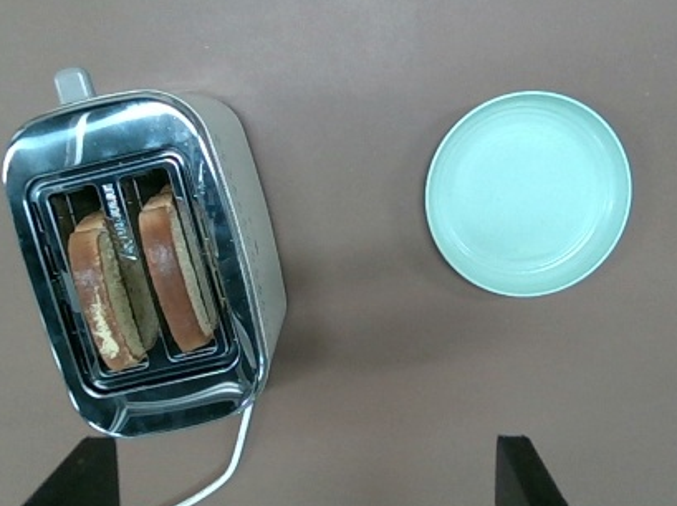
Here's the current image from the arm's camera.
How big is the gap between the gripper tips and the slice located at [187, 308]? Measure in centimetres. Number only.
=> 27.0
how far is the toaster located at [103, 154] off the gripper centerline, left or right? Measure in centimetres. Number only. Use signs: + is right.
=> -16.0
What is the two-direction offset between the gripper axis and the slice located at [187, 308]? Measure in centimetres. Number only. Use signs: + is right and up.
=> (-9.5, -2.6)
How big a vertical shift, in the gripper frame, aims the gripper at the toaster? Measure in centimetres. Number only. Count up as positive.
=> 7.4
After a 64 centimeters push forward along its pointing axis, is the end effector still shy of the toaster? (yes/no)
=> No
